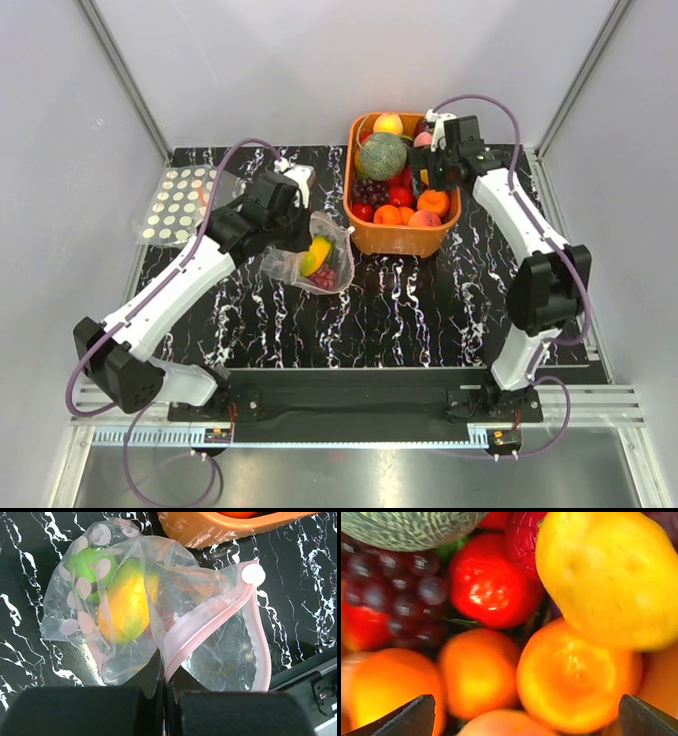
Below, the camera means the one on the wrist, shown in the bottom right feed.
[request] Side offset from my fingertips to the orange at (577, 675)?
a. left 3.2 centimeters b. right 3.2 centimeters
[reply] b
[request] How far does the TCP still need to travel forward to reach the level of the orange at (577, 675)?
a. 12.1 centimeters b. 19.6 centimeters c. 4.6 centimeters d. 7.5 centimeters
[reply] c
